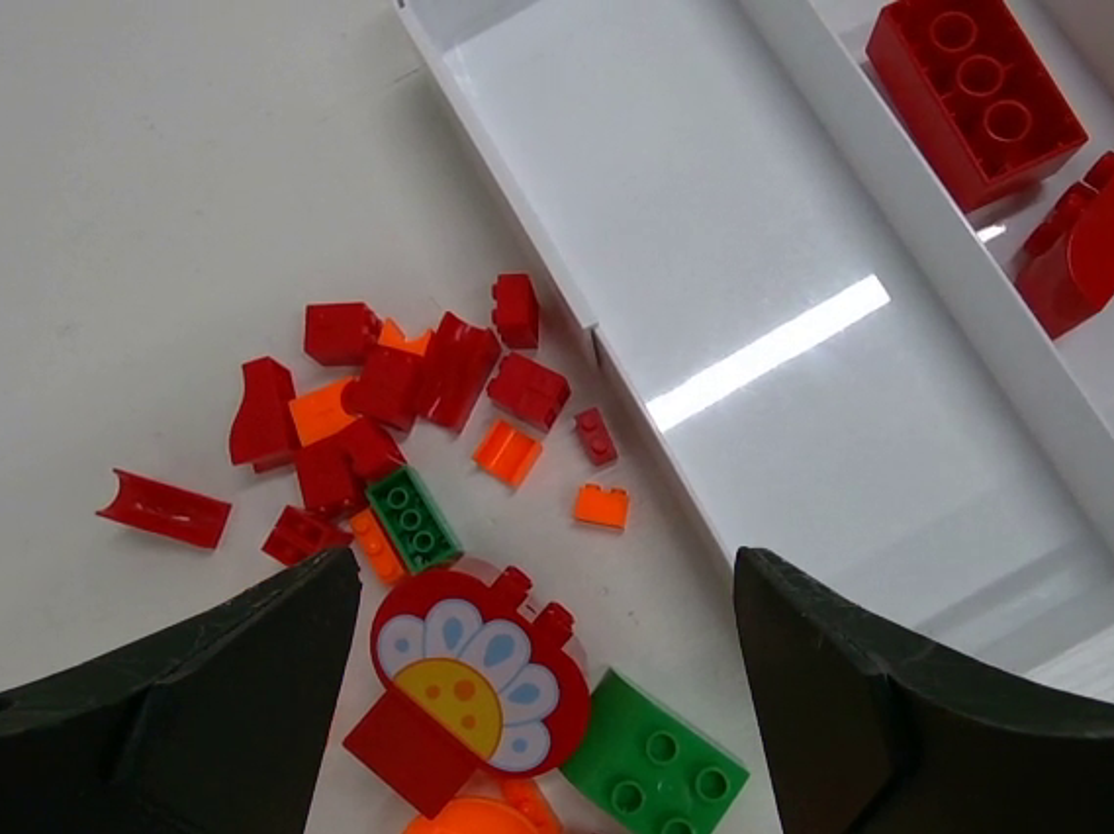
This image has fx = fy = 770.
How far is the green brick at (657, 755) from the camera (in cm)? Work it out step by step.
Physical size ≈ 3.2 cm
Endpoints: (611, 818), (684, 720)
Apparent size = √((684 - 611)² + (818 - 720)²) = 122 px
Distance = focal length × physical size / apparent size = 770 × 3.2 / 122 = 20.2 cm
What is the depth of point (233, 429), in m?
0.239
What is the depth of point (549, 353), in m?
0.247
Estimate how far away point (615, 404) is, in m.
0.242
